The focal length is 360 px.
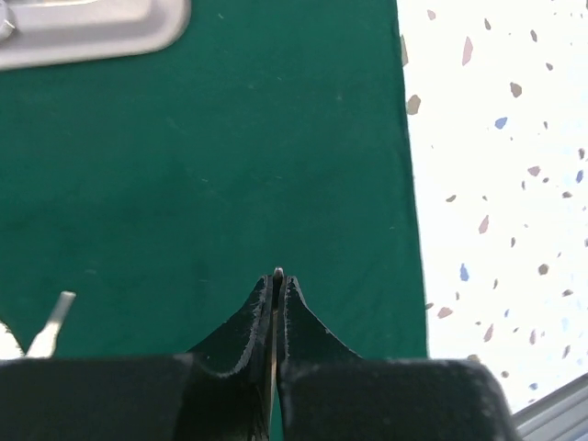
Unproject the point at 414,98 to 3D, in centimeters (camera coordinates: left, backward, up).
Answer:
(-10.0, -30.9, 10.8)

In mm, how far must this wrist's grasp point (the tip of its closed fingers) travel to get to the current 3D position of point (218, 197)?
121

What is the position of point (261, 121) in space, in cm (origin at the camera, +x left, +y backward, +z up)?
(2.8, -25.6, 7.3)

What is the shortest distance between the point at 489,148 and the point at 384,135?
0.129m

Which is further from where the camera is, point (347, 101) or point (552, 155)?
point (552, 155)

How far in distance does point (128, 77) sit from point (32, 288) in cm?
14.1

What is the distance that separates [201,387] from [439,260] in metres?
0.334

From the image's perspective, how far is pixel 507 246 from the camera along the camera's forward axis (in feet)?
1.236

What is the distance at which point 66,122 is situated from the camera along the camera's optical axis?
0.689 feet

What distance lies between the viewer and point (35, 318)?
0.703 feet

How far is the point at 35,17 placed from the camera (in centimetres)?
19.8

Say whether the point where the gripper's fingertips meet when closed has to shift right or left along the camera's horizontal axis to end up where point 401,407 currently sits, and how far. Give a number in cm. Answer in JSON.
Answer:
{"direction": "right", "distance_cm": 1.7}

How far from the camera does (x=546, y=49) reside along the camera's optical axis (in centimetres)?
36.7

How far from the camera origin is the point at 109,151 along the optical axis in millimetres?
221

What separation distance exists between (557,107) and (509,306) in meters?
0.222

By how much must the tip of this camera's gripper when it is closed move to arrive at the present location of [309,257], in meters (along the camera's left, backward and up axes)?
(-0.015, -0.134, -0.002)

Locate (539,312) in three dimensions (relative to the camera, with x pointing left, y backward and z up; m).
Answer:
(-0.278, -0.410, -0.103)

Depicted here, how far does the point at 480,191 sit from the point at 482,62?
0.122 m

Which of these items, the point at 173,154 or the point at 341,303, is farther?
the point at 341,303

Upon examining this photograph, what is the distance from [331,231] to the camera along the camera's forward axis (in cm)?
28.7

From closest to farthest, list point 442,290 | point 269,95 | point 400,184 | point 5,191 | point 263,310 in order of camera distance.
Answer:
1. point 263,310
2. point 5,191
3. point 269,95
4. point 400,184
5. point 442,290

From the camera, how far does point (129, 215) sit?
0.751 ft

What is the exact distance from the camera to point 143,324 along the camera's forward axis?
23.9 centimetres

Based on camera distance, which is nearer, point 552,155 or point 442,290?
point 442,290

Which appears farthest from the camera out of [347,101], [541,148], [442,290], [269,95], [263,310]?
[541,148]

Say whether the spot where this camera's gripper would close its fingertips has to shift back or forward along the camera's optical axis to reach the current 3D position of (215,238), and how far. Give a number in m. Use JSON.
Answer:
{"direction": "forward", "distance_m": 0.104}

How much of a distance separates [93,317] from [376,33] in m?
0.292
